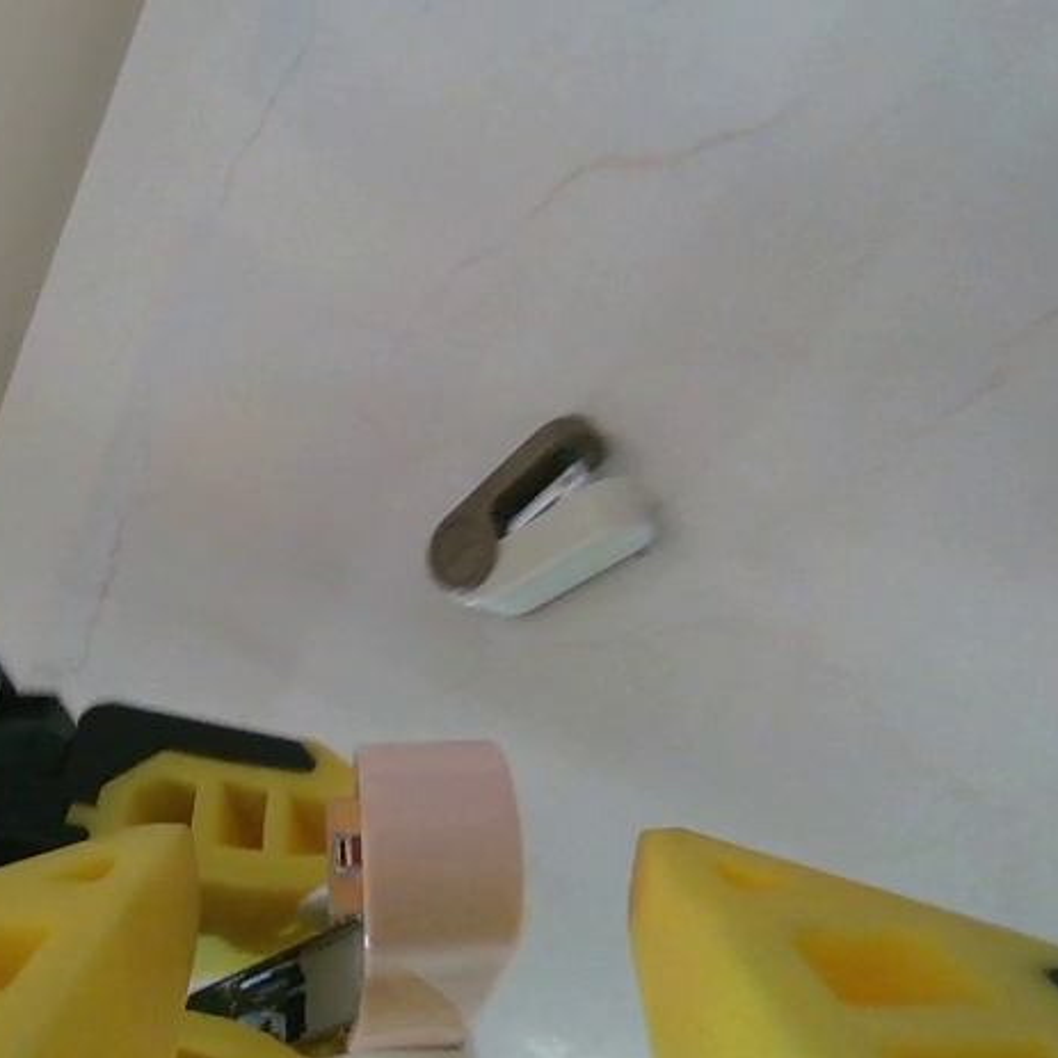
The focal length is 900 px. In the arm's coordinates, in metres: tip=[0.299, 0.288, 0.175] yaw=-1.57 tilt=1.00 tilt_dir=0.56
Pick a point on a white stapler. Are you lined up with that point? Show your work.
White stapler: pixel (547, 524)
Spot straight below the gripper: (844, 861)
Offset right in the picture ≈ -0.062 m
Offset up in the picture ≈ 0.092 m
Picture right, in the arm's axes = (cos(yaw), sin(yaw)) = (cos(-1.57), sin(-1.57)) = (0.001, -1.000)
Picture up, in the arm's axes = (-sin(yaw), cos(yaw)) = (1.000, 0.001)
Move = offset right × picture right + offset up × picture up = -0.062 × (0.001, -1.000) + 0.092 × (1.000, 0.001) = (0.092, 0.062) m
Goal = tip + move = (0.299, 0.288) + (0.092, 0.062) = (0.391, 0.350) m
Length of the move = √(0.092² + 0.062²) = 0.111 m
Lined up (within 0.02 m)? 0.111 ≥ 0.02, so no
